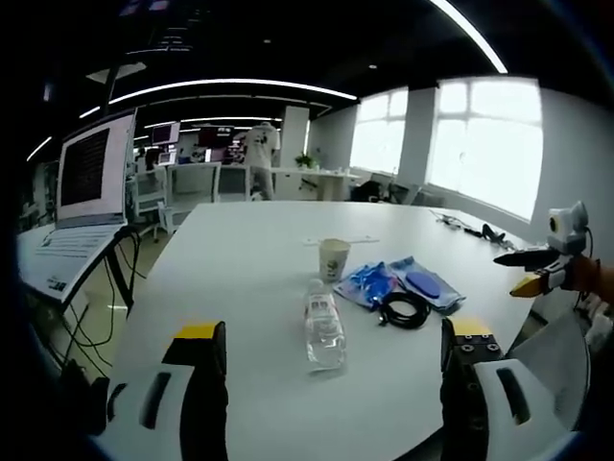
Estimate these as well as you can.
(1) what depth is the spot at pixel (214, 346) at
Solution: Depth: 7.4 cm.
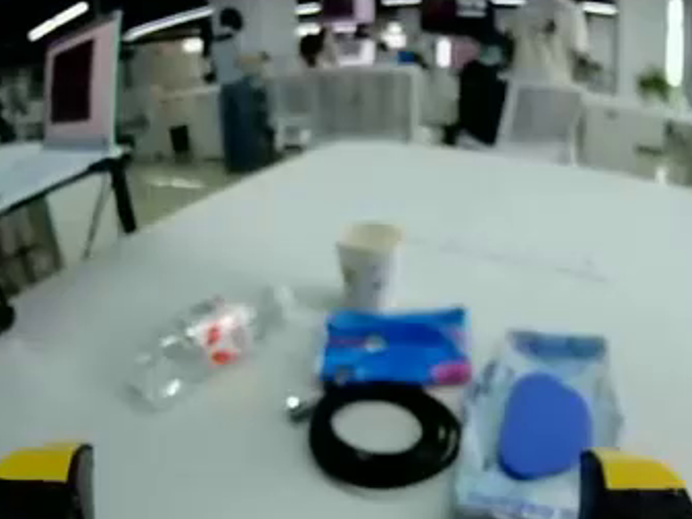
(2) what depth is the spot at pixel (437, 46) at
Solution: Depth: 314.0 cm.
